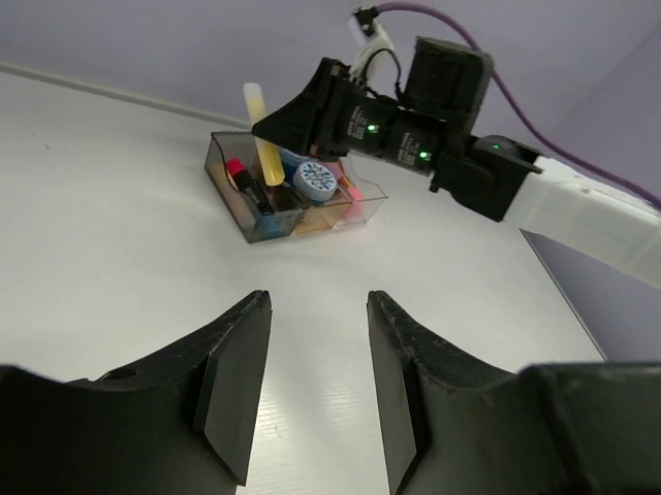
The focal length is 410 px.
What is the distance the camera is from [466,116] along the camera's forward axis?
347 mm

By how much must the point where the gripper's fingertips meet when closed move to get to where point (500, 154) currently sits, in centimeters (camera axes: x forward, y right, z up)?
(20.1, 15.1, 10.3)

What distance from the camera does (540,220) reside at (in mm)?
351

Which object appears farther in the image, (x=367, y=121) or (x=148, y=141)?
(x=148, y=141)

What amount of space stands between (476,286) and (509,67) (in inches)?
17.26

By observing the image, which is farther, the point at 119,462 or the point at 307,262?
the point at 307,262

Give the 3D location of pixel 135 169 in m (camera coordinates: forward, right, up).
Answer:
(0.544, -0.267, 0.113)

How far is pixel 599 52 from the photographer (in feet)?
2.626

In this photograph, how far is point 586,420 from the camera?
0.031 metres

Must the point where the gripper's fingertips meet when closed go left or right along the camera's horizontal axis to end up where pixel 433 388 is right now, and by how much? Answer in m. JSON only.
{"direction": "right", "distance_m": 0.020}

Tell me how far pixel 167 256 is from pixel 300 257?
7.00 inches

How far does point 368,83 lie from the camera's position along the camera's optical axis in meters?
0.406

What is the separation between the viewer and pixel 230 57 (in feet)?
2.148

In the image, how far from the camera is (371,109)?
0.382 metres

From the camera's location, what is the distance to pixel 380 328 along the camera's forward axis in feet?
0.363

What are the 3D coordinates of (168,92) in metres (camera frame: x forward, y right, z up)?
(0.676, -0.277, 0.272)

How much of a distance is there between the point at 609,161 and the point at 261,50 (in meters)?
0.731

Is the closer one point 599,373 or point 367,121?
point 599,373

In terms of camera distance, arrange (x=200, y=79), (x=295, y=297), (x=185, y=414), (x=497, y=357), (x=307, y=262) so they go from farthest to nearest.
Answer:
(x=200, y=79), (x=497, y=357), (x=307, y=262), (x=295, y=297), (x=185, y=414)

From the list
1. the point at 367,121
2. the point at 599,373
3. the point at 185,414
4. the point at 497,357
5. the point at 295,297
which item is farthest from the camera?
the point at 497,357

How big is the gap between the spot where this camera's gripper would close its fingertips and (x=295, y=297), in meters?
0.383

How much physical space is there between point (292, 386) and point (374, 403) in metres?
0.104

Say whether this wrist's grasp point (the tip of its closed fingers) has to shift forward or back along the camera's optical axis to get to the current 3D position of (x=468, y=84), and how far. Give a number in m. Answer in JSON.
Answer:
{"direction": "forward", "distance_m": 0.187}

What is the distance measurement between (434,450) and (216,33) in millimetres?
700

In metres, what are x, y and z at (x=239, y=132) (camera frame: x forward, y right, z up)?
(0.588, -0.138, 0.177)

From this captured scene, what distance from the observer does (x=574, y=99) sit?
88.8cm

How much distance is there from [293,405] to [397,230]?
38.6 centimetres
